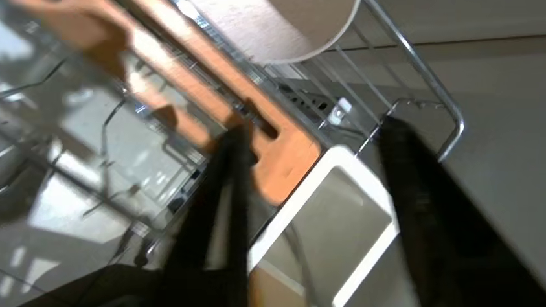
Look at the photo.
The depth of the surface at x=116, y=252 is 0.763m.
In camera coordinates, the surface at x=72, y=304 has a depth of 0.759m.
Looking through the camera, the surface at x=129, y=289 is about 0.782m away.
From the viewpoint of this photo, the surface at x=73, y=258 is 0.745m away.
